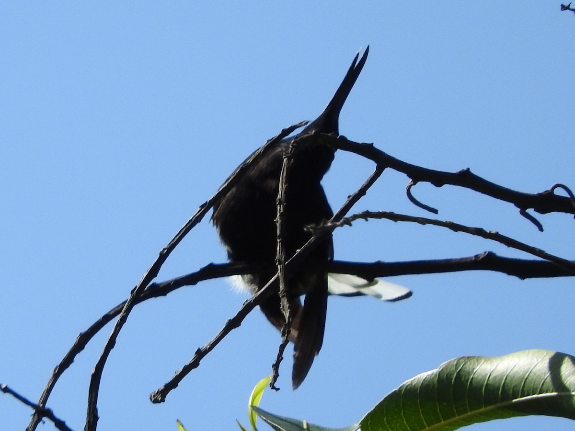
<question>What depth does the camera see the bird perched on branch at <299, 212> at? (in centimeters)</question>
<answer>27.0</answer>
